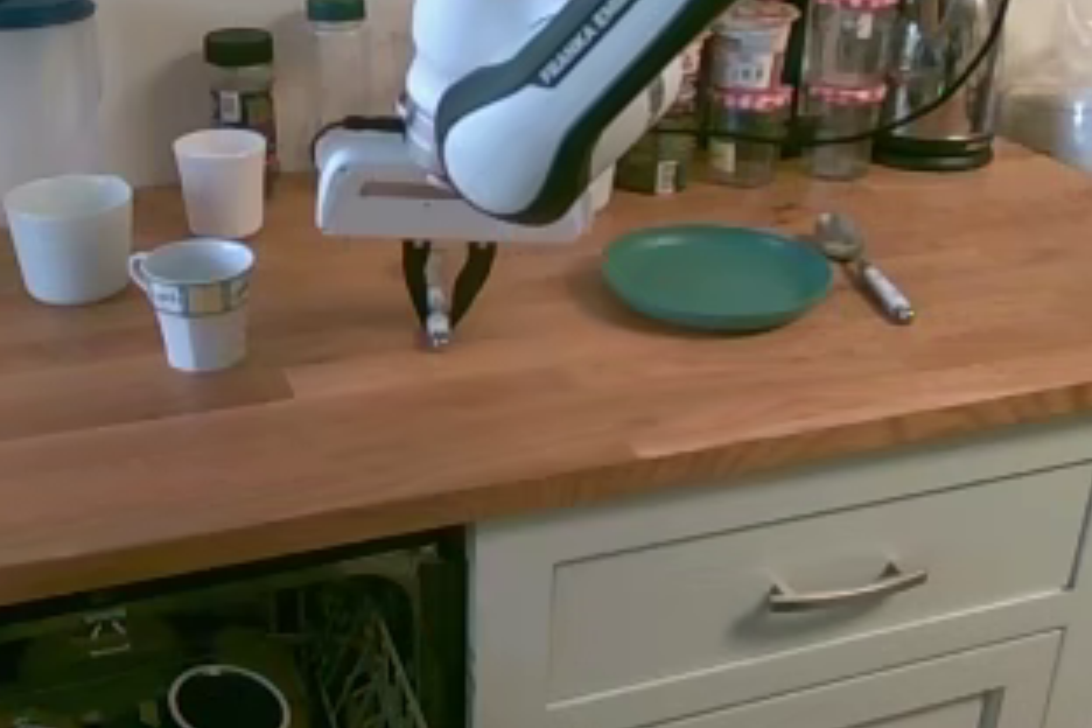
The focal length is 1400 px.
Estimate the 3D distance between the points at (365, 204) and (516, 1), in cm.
20.4
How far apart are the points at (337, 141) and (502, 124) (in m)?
0.216
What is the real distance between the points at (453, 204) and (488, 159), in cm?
20.3
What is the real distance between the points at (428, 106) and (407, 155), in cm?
5.3
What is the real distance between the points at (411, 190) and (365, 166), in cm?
4.0
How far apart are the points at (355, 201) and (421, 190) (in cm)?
4.8
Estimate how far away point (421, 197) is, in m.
0.990
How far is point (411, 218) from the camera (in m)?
1.003
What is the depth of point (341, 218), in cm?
100.1
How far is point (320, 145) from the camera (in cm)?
97.3
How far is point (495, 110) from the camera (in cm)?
78.2
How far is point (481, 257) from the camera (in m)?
1.041
